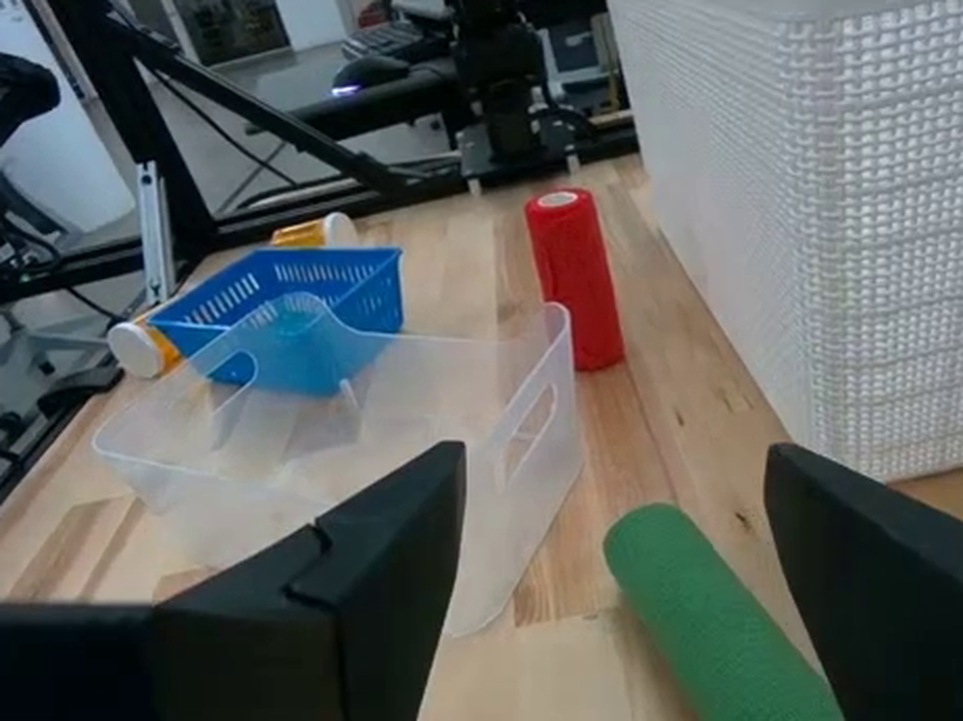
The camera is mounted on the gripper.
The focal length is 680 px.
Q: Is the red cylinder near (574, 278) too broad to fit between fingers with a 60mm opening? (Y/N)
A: N.
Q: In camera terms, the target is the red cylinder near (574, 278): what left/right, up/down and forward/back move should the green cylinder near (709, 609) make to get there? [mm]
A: 39 left / 124 up / 150 forward
